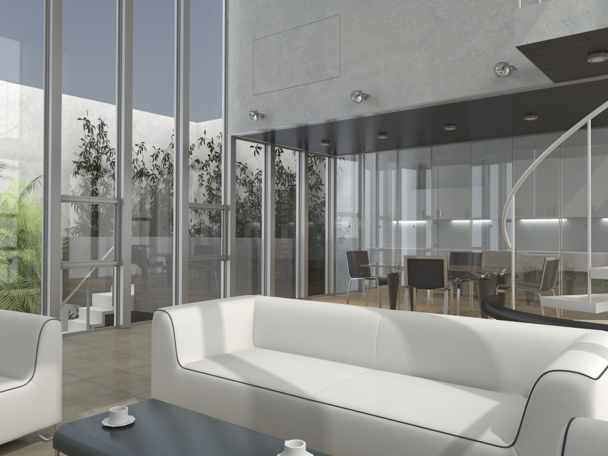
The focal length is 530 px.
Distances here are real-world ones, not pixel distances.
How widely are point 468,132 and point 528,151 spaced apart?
104 cm

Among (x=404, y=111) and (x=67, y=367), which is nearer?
(x=67, y=367)

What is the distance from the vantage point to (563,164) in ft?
25.2

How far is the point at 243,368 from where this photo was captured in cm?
315

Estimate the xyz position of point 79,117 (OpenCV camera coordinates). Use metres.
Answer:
(-2.65, -1.31, 6.23)

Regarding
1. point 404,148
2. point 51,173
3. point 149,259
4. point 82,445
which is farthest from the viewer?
point 404,148

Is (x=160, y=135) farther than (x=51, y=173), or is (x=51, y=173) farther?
(x=160, y=135)

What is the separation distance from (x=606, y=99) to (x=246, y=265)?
17.7ft

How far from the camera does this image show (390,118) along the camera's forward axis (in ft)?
22.5

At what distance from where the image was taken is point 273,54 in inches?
295

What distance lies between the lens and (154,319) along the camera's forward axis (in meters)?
3.42

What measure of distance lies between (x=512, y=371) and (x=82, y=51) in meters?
5.87

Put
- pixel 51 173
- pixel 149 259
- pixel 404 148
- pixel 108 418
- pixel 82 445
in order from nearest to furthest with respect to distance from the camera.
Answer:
pixel 82 445, pixel 108 418, pixel 51 173, pixel 149 259, pixel 404 148

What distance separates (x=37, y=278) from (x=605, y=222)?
7.32 meters

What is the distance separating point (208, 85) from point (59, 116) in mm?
2478

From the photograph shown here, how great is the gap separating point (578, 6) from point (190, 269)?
18.4ft

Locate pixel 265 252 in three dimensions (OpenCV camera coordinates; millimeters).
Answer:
(-637, 400, 8765)

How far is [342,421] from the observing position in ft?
8.23

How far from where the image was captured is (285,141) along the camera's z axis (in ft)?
28.0

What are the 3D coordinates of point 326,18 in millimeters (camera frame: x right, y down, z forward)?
(293, -2762, 6929)

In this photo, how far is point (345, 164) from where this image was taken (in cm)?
1002

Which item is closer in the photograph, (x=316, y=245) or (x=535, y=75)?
(x=535, y=75)

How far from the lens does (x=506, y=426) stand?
7.27 feet
